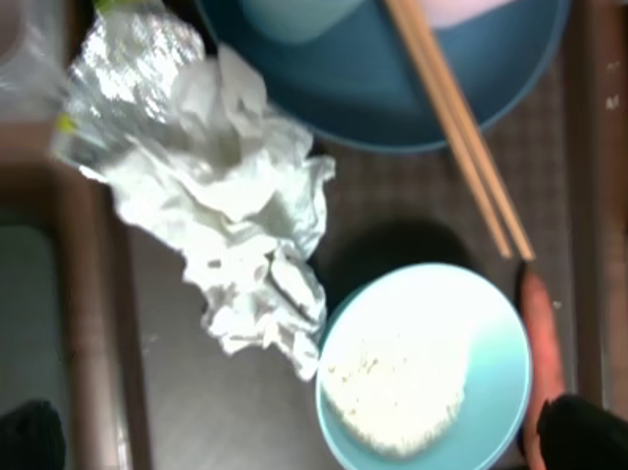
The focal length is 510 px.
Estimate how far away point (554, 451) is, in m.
0.087
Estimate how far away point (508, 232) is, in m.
0.247
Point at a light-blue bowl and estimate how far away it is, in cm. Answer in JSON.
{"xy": [431, 294], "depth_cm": 28.2}
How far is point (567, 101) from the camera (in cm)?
32.5
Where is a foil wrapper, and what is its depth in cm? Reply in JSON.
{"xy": [172, 128], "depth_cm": 24.7}
